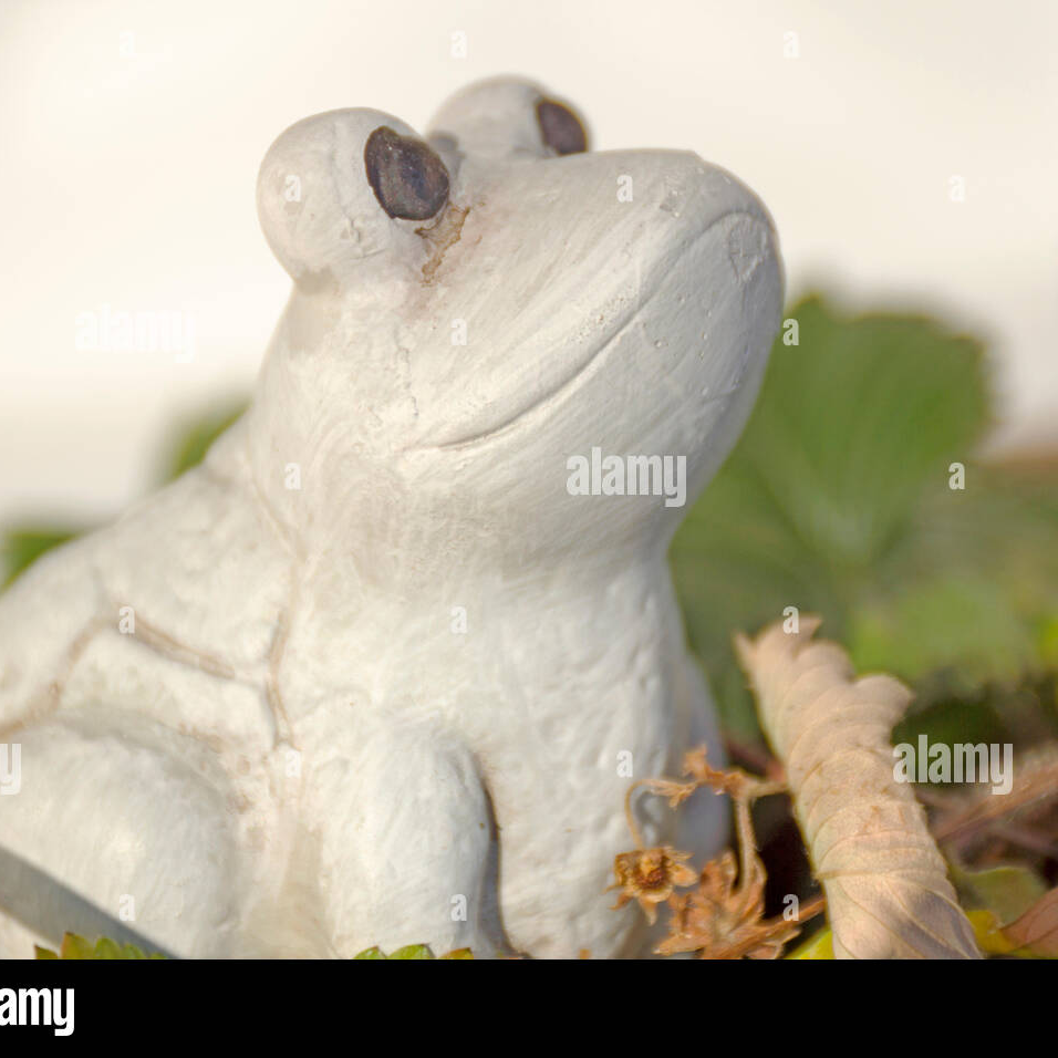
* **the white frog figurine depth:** 277 millimetres
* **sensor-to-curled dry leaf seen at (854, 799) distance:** 261 millimetres
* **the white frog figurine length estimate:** 124 millimetres
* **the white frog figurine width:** 81 millimetres
